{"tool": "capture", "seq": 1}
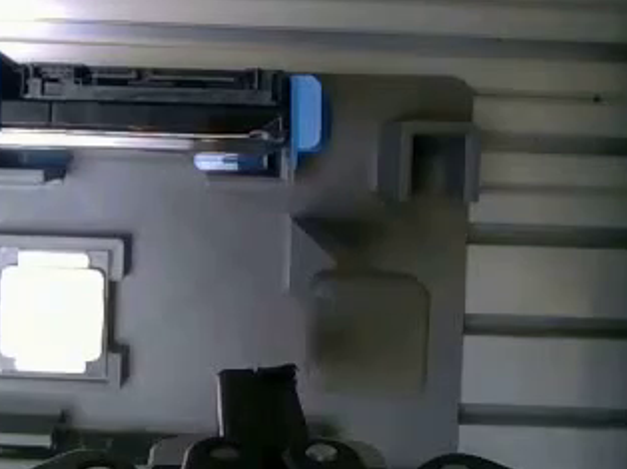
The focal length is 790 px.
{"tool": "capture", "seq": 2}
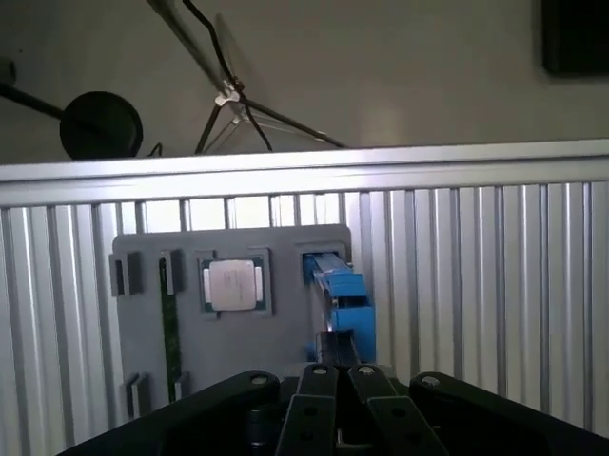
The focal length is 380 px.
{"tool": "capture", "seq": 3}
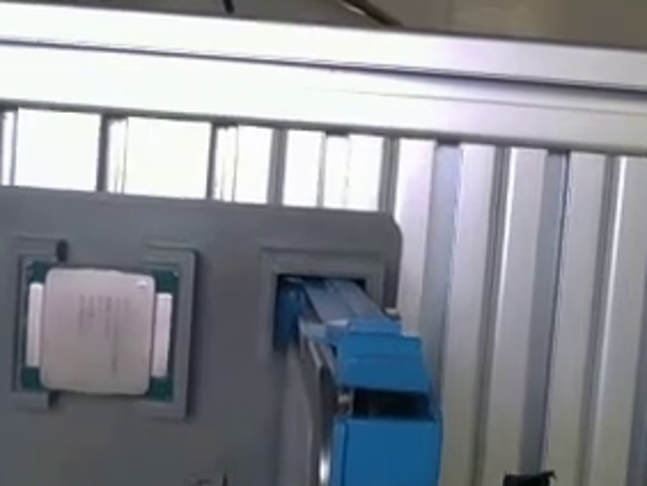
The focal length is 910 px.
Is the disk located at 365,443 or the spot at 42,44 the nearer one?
the disk located at 365,443
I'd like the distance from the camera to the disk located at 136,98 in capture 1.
0.178 meters
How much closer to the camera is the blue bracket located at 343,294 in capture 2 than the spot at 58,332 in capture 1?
0.128 meters
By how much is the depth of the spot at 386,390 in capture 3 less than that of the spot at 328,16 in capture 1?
0.153 meters
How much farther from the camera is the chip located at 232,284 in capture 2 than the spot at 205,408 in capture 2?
0.221 meters
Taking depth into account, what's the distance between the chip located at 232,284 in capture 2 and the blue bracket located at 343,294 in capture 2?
0.151 meters
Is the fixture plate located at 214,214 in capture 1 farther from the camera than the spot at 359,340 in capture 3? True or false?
true
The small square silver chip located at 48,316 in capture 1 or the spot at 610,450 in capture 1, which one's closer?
the small square silver chip located at 48,316 in capture 1
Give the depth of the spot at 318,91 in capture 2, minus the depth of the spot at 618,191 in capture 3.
0.805 meters
